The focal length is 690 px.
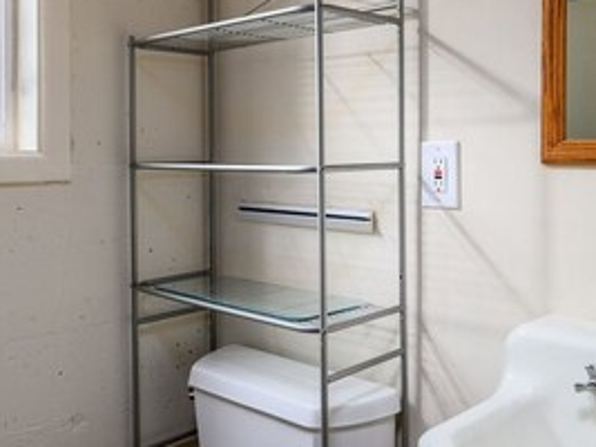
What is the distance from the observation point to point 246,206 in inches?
70.4

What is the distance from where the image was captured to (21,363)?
1.53 metres

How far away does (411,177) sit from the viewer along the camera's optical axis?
1.46 meters

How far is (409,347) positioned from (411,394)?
0.33 feet

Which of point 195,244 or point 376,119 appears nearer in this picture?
point 376,119

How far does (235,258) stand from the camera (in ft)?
6.06

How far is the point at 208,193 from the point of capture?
1875 mm

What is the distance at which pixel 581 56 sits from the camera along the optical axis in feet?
3.93

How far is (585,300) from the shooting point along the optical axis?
125 centimetres

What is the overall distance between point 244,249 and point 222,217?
116mm

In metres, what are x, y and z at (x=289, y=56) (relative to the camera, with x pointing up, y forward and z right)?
(0.41, 1.68, -0.02)

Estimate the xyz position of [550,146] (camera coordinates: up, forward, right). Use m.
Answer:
(0.14, 1.24, 0.45)

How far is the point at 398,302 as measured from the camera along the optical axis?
1.51 m

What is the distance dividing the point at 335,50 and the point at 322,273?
0.56 meters

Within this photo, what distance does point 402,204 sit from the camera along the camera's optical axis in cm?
148

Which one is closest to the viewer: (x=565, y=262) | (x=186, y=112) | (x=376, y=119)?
(x=565, y=262)

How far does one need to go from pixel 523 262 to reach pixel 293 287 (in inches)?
23.3

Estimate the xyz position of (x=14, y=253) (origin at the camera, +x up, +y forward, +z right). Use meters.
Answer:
(-0.06, 1.50, -0.62)

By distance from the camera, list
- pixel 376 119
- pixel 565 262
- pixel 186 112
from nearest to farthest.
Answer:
pixel 565 262 → pixel 376 119 → pixel 186 112

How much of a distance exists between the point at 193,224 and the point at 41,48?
0.60m

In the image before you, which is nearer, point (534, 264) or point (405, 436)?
point (534, 264)

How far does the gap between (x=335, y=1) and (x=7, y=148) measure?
828mm
